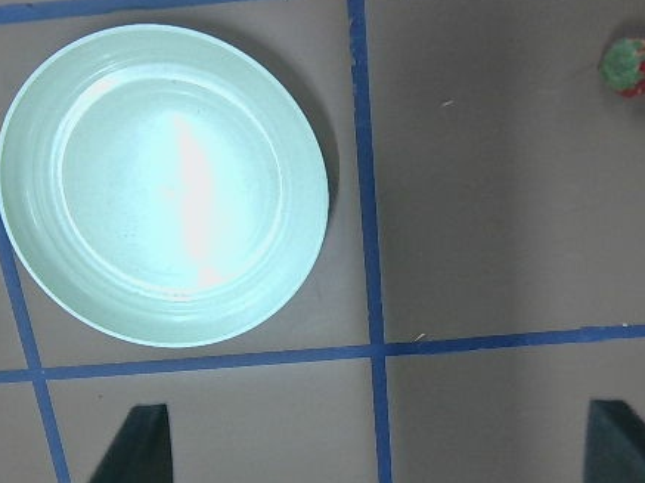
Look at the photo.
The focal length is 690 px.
The mint-green plate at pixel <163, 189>: still ahead of the fingertips after they advance 50 cm in the direction they face? Answer in JSON. -> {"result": false}
The gripper needs to line up with the mint-green plate; what side-to-side move does that take in cm? No need to be exact. Answer in JSON. Use signs: + is right. -> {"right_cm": -12}
What is the up/down distance the TCP must travel in the tool frame to align with the mint-green plate in cm? No need to be exact. Answer in JSON. Positive means up. -> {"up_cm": 2}
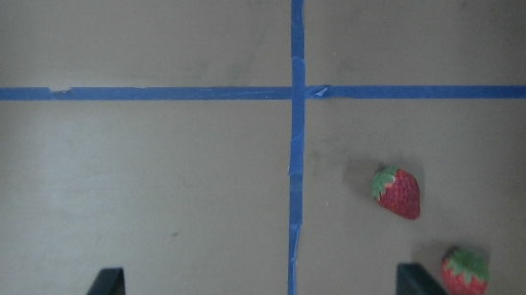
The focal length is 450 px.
The strawberry at pixel <394, 186>: still ahead of the fingertips after they advance 30 cm in the direction they face? Answer in JSON. -> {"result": false}
The gripper needs to line up with the strawberry at pixel <394, 186>; what side-to-side move does that take in cm? No need to be exact. Answer in JSON. Use signs: + is right. -> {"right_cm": 11}
